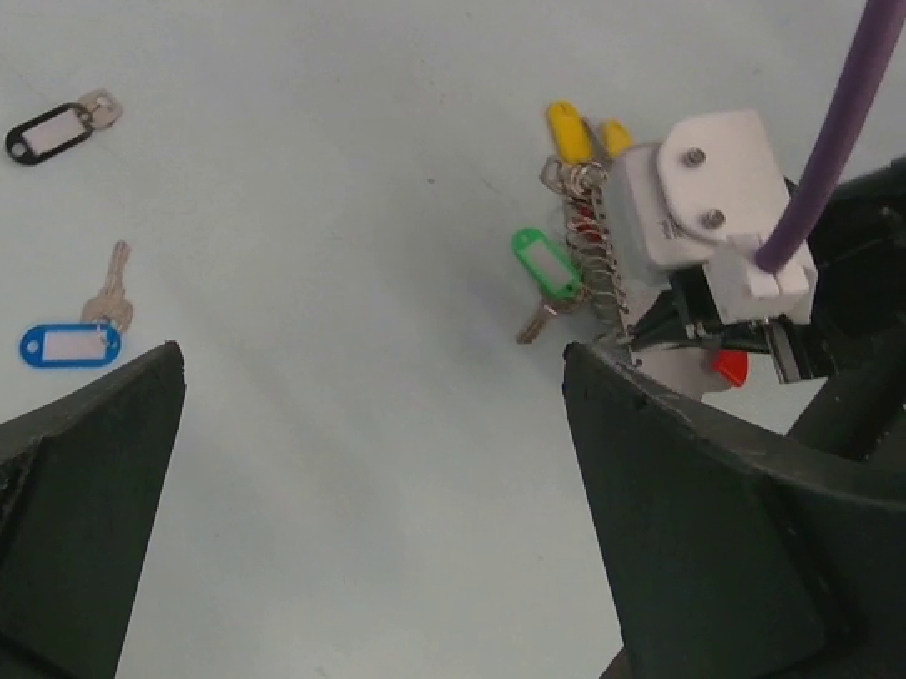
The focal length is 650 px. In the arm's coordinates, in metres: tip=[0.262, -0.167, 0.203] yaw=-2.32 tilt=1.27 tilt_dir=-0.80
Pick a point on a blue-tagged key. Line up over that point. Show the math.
Blue-tagged key: at (50, 344)
Going straight down, the gripper lands at: (323, 461)
Offset right in the image ≈ -0.137 m
Offset up in the image ≈ 0.054 m
Image right, in the arm's axes = (cos(yaw), sin(yaw)) = (cos(-2.32), sin(-2.32)) = (-0.681, -0.732)
Image up, in the arm's axes = (-sin(yaw), cos(yaw)) = (0.732, -0.681)
Move = offset right × image right + offset up × image up = -0.137 × (-0.681, -0.732) + 0.054 × (0.732, -0.681) = (0.133, 0.064) m
Goal = tip + move = (0.262, -0.167) + (0.133, 0.064) = (0.395, -0.103) m
Distance to move = √(0.133² + 0.064²) = 0.148 m
Lined up before the move (within 0.02 m)? 0.148 ≥ 0.02, so no
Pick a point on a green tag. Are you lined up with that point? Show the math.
Green tag: at (541, 254)
Going straight down, the gripper lands at: (323, 461)
Offset right in the image ≈ 0.127 m
Offset up in the image ≈ 0.121 m
Image right, in the arm's axes = (cos(yaw), sin(yaw)) = (cos(-2.32), sin(-2.32)) = (-0.681, -0.732)
Image up, in the arm's axes = (-sin(yaw), cos(yaw)) = (0.732, -0.681)
Move = offset right × image right + offset up × image up = 0.127 × (-0.681, -0.732) + 0.121 × (0.732, -0.681) = (0.002, -0.175) m
Goal = tip + move = (0.262, -0.167) + (0.002, -0.175) = (0.264, -0.342) m
Distance to move = √(0.002² + (-0.175)²) = 0.175 m
Lined up (within 0.02 m)? 0.175 ≥ 0.02, so no
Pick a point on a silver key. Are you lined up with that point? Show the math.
Silver key: at (110, 307)
Going straight down, the gripper lands at: (323, 461)
Offset right in the image ≈ -0.112 m
Offset up in the image ≈ 0.075 m
Image right, in the arm's axes = (cos(yaw), sin(yaw)) = (cos(-2.32), sin(-2.32)) = (-0.681, -0.732)
Image up, in the arm's axes = (-sin(yaw), cos(yaw)) = (0.732, -0.681)
Move = offset right × image right + offset up × image up = -0.112 × (-0.681, -0.732) + 0.075 × (0.732, -0.681) = (0.131, 0.031) m
Goal = tip + move = (0.262, -0.167) + (0.131, 0.031) = (0.393, -0.136) m
Distance to move = √(0.131² + 0.031²) = 0.135 m
Lined up (within 0.02 m)? 0.135 ≥ 0.02, so no
